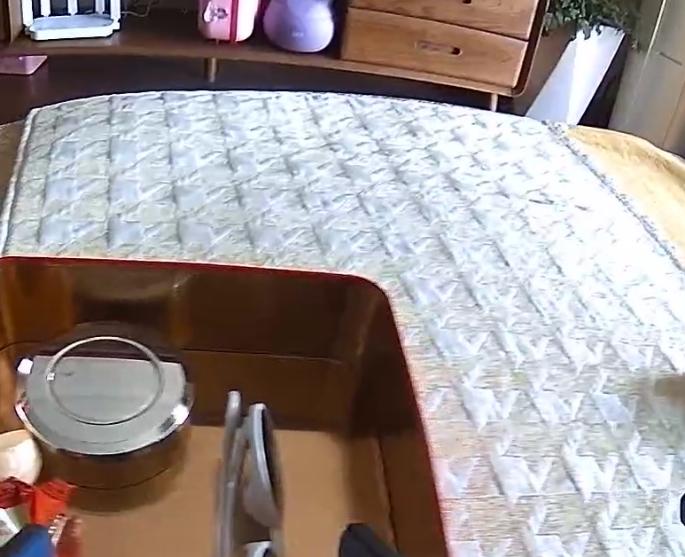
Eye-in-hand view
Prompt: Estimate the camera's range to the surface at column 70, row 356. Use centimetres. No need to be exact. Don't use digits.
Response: Twenty-seven centimetres.

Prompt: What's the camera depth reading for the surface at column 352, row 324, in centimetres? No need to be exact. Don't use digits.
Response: Thirty-one centimetres.

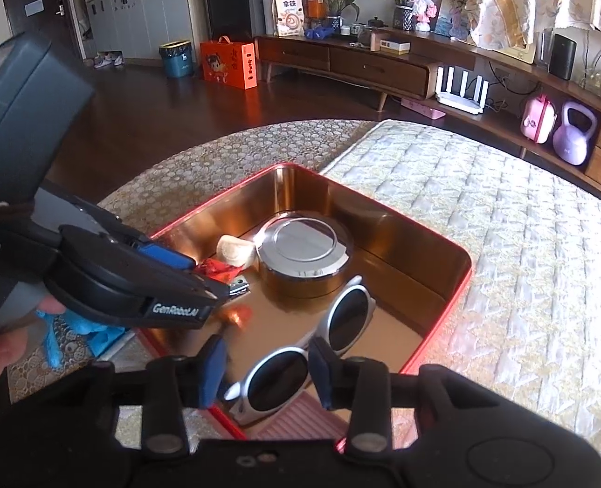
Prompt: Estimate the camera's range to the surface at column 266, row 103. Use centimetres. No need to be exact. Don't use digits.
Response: One hundred eighty-nine centimetres.

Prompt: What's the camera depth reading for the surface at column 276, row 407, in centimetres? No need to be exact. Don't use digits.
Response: Nineteen centimetres.

